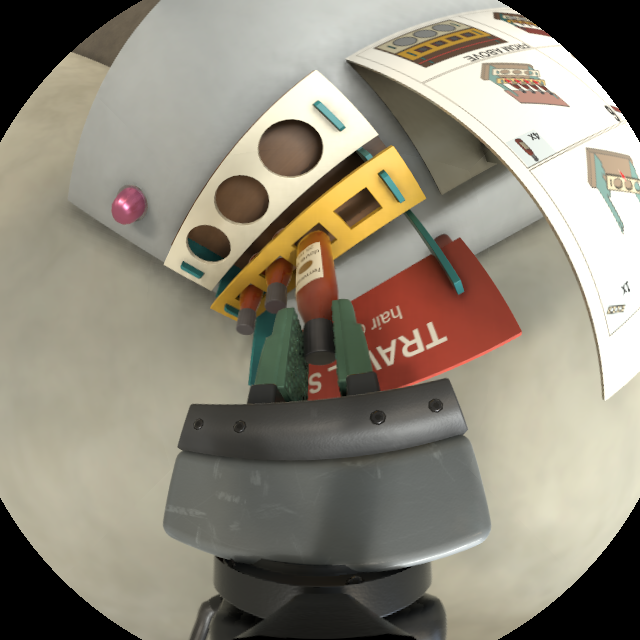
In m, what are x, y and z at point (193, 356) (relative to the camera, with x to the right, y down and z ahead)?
(-0.185, 0.053, 0.283)

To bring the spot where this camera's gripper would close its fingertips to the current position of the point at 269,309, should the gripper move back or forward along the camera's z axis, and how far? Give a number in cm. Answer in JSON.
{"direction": "forward", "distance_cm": 5.2}

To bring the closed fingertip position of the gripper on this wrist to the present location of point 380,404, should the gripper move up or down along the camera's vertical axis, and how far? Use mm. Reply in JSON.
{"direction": "down", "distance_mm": 20}

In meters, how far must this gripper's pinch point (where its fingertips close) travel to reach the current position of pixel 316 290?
0.023

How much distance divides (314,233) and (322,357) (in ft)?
0.342

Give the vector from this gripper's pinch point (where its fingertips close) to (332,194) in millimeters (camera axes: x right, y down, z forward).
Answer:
(10, -100, 17)

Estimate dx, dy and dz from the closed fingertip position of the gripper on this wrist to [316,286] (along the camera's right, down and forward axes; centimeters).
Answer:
(-0.2, -2.6, 0.3)

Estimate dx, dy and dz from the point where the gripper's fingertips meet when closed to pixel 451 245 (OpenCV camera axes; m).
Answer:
(0.098, -0.060, 0.005)

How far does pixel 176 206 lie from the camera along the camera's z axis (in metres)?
0.208

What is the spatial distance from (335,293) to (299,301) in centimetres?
2.3

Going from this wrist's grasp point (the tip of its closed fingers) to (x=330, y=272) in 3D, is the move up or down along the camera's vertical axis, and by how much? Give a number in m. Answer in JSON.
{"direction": "up", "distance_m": 0.036}

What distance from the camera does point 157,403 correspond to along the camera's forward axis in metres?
0.211

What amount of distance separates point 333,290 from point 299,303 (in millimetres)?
23

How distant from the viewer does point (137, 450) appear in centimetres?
16.1

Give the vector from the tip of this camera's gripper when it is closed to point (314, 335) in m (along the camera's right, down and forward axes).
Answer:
(-0.003, 0.003, -0.014)

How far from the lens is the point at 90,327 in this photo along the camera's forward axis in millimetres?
167

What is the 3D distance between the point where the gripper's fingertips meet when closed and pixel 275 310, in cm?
6.7

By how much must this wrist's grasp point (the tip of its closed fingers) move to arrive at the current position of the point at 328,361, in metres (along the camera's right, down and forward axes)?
(0.005, 0.018, -0.009)

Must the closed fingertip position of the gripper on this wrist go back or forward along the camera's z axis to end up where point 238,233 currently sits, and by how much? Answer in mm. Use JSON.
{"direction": "forward", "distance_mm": 64}

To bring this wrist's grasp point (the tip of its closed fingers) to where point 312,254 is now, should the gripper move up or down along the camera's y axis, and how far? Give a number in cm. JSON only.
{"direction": "up", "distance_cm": 5.2}
